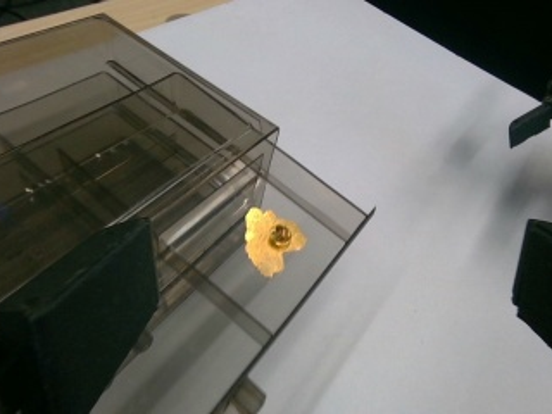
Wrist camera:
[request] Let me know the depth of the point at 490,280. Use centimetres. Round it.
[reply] Roughly 29 cm.
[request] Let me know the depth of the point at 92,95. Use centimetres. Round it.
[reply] Roughly 25 cm.
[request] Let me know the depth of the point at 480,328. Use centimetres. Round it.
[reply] Roughly 26 cm.
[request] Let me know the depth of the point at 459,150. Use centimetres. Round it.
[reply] Roughly 38 cm.
